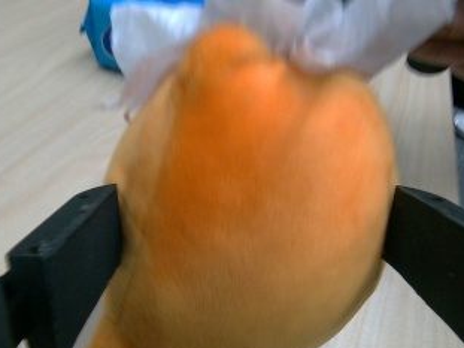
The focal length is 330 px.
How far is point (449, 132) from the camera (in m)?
0.29
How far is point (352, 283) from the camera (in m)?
0.08
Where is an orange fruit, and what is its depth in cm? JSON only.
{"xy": [245, 208], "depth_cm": 7.3}
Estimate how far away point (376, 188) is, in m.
0.08
